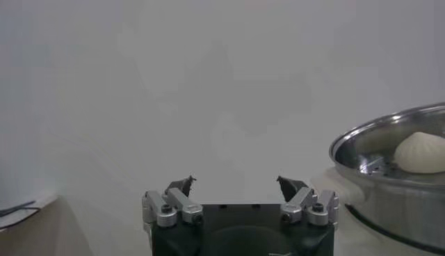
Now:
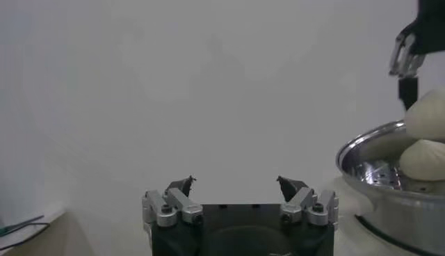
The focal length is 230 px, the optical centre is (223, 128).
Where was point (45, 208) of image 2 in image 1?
[38, 193]
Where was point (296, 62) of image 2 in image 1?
[295, 54]
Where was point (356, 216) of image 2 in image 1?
[346, 206]
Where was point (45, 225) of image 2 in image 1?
[36, 209]
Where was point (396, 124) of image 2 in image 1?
[392, 117]
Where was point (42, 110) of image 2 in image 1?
[36, 95]
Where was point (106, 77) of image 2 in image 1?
[102, 63]
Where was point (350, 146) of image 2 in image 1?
[345, 137]
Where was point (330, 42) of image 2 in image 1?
[330, 33]
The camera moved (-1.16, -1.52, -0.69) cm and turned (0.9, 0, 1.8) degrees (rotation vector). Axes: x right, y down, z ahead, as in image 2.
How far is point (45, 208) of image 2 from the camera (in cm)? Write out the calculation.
Match in image 1: (38, 193)
Lens distortion: small
With the camera's turn undone = (38, 193) rotated by (-0.9, 0, -1.8) degrees = (39, 203)
Disparity in x = 39 - 45 = -6 px, too small to triangulate
Depth ≈ 62.8 cm
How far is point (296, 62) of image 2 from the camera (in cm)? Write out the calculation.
Match in image 1: (295, 54)
Lens distortion: small
With the camera's turn undone = (295, 54) rotated by (-0.9, 0, -1.8) degrees = (292, 56)
Disparity in y = 56 - 62 = -6 px, too small to triangulate
Depth ≈ 56.6 cm
